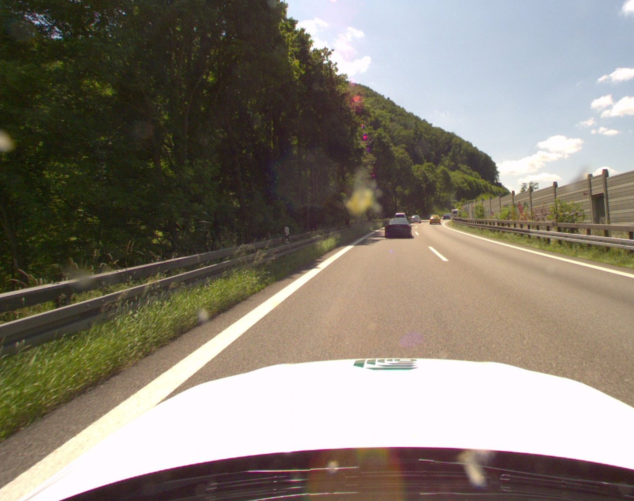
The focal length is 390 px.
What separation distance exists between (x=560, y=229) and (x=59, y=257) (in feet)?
67.2

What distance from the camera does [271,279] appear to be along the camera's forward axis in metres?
9.61

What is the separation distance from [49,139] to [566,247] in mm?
20692

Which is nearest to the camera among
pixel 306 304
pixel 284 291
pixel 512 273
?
pixel 306 304

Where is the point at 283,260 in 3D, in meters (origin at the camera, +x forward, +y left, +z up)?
(11.93, 0.90, -0.27)

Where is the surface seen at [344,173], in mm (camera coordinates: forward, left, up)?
(49637, -3757, 9861)

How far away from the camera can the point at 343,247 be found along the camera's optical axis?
19.3m

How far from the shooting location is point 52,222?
595 inches

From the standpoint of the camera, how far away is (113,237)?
608 inches

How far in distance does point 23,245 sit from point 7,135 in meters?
3.73

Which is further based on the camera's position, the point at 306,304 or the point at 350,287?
the point at 350,287

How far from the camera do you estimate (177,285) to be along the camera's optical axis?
6633 mm

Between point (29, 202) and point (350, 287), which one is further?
point (29, 202)

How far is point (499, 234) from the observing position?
2401cm

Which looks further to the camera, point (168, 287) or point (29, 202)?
point (29, 202)

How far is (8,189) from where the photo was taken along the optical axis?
1381 centimetres

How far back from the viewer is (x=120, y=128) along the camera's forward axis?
17003 millimetres

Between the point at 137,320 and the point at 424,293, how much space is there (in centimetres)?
472

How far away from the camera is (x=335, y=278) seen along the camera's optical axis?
9.74 m

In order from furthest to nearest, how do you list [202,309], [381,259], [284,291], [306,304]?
1. [381,259]
2. [284,291]
3. [306,304]
4. [202,309]

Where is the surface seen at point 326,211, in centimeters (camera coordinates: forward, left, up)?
(3078, -92, 302)

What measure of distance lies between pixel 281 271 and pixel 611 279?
317 inches

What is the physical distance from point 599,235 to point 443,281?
8028 mm
